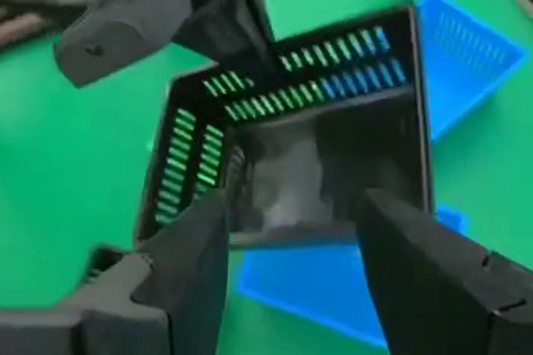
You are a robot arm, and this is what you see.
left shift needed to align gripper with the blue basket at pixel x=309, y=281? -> no
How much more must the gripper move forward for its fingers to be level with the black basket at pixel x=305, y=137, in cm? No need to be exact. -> 18 cm
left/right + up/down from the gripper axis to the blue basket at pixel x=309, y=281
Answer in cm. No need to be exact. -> right by 4 cm, down by 22 cm
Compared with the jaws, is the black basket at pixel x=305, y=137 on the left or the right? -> right
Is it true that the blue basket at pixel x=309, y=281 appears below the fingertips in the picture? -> yes
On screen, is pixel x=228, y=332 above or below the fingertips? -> below
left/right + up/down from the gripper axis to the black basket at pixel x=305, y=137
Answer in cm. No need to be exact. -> right by 2 cm, down by 6 cm
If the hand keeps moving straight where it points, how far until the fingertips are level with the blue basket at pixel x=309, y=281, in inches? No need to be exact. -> 10 in
